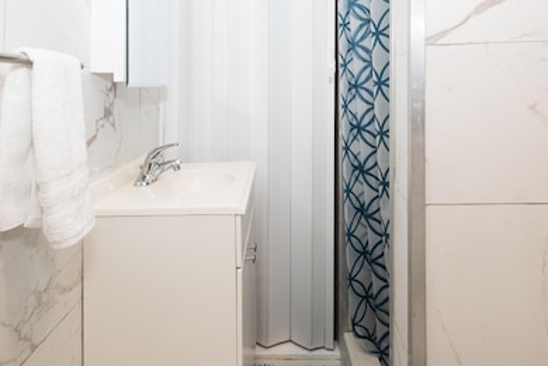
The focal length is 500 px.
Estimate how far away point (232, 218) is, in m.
1.062
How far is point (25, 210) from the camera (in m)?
0.803
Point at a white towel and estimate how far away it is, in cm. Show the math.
Location: (44, 151)
Edge pixels: (42, 49), (54, 248)
Size in the image = √((54 − 42)² + (248 − 49)²) = 199 px
True size ≈ 31.0 cm
Distance from the camera = focal length × true size / size in the image = 500 × 31.0 / 199 = 77.9 cm
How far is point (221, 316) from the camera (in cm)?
107.4
